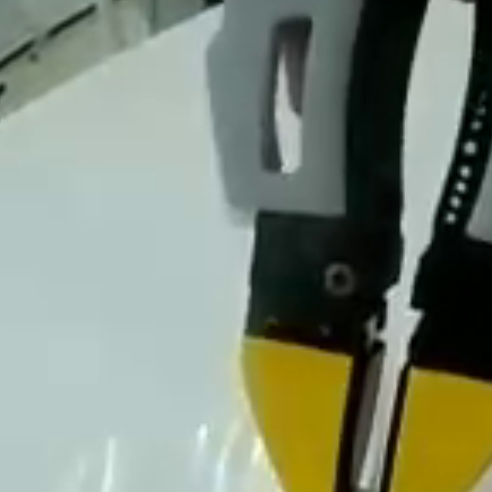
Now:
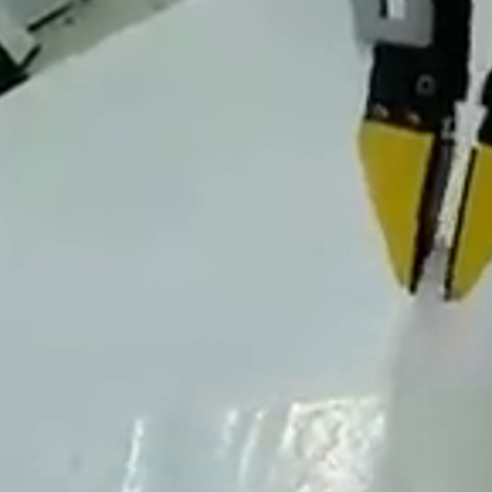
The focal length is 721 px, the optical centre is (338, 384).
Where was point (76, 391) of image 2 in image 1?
[41, 443]
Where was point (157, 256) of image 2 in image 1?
[119, 301]
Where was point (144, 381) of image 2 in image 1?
[108, 431]
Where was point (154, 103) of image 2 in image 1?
[113, 143]
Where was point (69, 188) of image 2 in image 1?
[31, 232]
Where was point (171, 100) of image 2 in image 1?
[130, 139]
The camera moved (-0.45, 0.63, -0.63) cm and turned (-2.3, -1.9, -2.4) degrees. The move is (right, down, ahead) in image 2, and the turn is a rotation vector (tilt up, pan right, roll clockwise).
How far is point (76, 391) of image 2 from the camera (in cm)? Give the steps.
Same point in image 1: (41, 443)
Lens distortion: too large to triangulate
Depth by eye: about 36.0 cm
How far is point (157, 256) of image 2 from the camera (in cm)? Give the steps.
Same point in image 1: (119, 301)
Lens distortion: too large to triangulate
Depth by eye: about 40.4 cm
